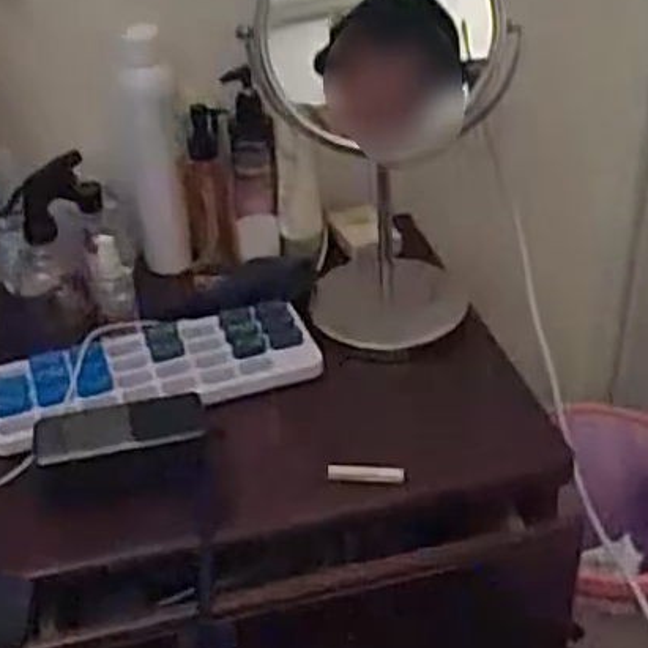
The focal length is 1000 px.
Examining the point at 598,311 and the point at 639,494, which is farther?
the point at 598,311

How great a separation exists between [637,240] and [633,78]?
0.38 metres

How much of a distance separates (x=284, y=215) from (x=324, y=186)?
5.1 centimetres

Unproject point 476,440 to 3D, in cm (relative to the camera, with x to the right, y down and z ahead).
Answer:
(12.4, 9.5, 82.4)

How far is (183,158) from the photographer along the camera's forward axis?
3.071 feet

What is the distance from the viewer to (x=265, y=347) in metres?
0.88

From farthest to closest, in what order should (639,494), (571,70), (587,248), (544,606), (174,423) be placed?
(587,248) → (639,494) → (571,70) → (544,606) → (174,423)

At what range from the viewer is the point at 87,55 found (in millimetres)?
887

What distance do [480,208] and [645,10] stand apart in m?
0.54

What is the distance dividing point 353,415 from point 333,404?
20 millimetres

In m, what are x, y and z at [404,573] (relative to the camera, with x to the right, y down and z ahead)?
(0.059, 0.185, 0.753)

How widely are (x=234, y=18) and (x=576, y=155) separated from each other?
57.9cm

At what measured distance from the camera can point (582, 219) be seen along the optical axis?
1.39 m

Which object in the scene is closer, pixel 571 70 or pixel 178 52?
pixel 178 52

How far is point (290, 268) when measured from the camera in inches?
38.22

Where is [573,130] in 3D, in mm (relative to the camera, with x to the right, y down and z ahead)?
(292, -228, 1187)

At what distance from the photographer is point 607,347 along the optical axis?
5.281ft

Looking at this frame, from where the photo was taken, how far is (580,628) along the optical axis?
1045 millimetres

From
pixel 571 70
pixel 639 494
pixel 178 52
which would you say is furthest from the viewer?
pixel 639 494

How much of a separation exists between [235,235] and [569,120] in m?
0.43

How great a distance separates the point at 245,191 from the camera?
0.98 meters

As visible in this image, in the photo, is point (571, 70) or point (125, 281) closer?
point (125, 281)

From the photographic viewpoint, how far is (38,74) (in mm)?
929
